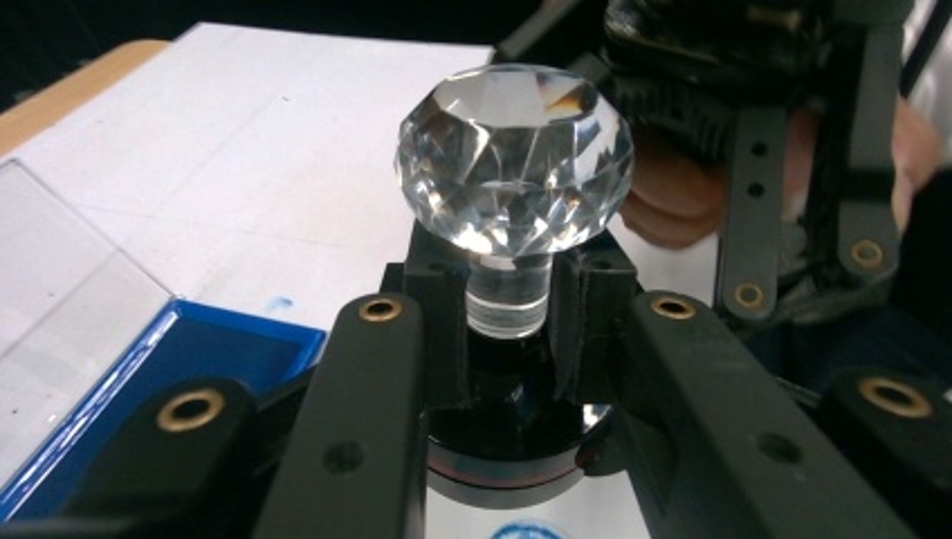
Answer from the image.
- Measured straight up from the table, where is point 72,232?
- 5.9 cm
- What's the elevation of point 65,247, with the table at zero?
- 5.5 cm
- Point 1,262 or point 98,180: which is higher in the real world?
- point 1,262
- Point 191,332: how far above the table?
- 1.5 cm
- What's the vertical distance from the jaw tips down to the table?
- 12.4 cm
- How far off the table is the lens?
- 20.0 cm
